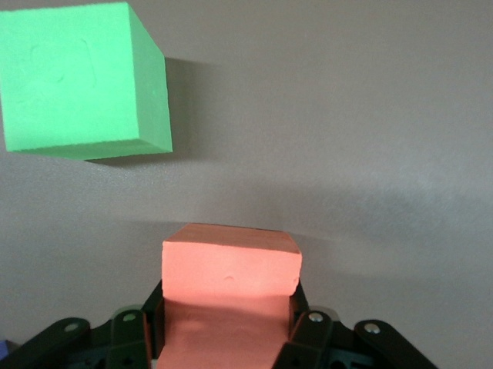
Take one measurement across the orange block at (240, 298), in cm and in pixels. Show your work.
Actual size ≈ 5.6 cm
Edge pixels: (164, 295), (288, 300)
Size in the image = √((288 - 164)² + (300 - 295)²) = 124 px
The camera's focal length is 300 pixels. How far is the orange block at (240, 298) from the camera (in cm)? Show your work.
Depth = focal length × actual size / size in the image = 300 × 5.6 / 124 = 13.5 cm
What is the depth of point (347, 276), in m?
0.191
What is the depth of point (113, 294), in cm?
19.1
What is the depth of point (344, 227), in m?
0.191
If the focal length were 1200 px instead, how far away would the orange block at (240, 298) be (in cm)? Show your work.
Depth = focal length × actual size / size in the image = 1200 × 5.6 / 124 = 54.2 cm
